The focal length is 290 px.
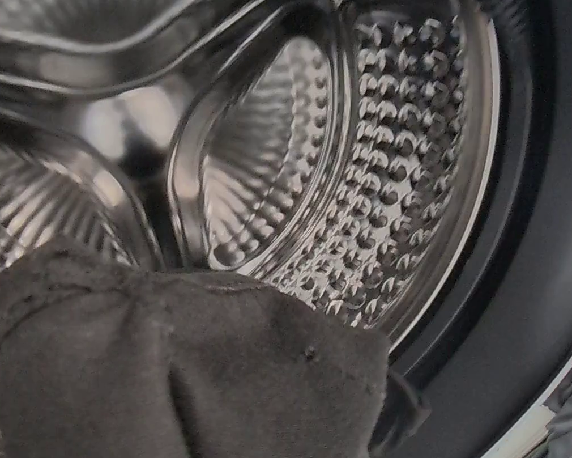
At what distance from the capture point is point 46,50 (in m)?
0.16

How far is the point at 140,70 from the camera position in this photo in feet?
0.66

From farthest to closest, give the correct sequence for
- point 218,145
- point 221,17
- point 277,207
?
point 277,207 > point 218,145 > point 221,17

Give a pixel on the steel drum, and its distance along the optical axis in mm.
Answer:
(129, 46), 192 mm

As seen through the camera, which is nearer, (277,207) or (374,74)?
(374,74)

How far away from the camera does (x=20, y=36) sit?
14.6 cm

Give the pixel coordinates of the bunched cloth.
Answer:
[183,409]

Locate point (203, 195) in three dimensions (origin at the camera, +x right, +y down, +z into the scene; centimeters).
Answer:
(-8.6, -3.4, 29.6)

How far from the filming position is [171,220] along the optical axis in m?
0.29

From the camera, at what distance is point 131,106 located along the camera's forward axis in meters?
0.21

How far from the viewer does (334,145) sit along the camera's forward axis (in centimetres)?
36.7

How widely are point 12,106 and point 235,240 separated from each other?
0.28 meters

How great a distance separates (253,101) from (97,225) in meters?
0.21

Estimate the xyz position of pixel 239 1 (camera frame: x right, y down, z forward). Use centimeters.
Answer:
(-3.5, -21.7, 23.1)

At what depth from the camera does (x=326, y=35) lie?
0.30m

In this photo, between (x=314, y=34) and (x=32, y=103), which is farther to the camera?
(x=314, y=34)

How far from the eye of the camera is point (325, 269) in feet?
1.13

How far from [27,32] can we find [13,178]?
138 mm

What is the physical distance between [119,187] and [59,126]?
0.261ft
